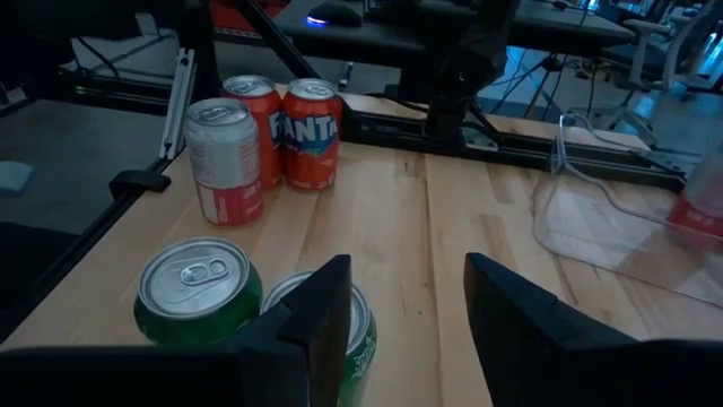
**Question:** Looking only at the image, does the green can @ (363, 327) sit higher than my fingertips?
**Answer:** no

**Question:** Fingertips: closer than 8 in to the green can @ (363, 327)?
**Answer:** yes

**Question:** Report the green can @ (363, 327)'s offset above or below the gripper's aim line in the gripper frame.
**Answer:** 2.6 in down

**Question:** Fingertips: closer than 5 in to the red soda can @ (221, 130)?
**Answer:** no

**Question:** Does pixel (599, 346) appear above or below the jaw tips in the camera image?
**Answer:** below

